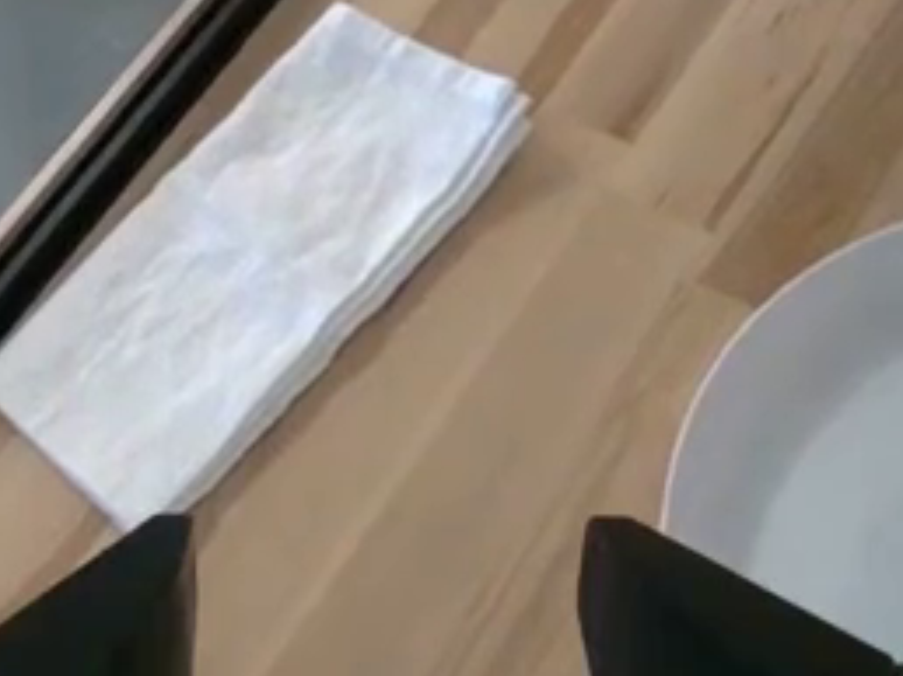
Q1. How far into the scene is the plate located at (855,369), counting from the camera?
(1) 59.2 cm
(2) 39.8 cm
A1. (2) 39.8 cm

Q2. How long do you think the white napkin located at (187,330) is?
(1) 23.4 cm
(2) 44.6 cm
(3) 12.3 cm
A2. (1) 23.4 cm

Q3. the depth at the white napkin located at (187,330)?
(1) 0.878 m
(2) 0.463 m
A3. (2) 0.463 m

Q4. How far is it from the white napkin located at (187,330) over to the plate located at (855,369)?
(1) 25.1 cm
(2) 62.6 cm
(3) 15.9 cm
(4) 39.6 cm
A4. (1) 25.1 cm

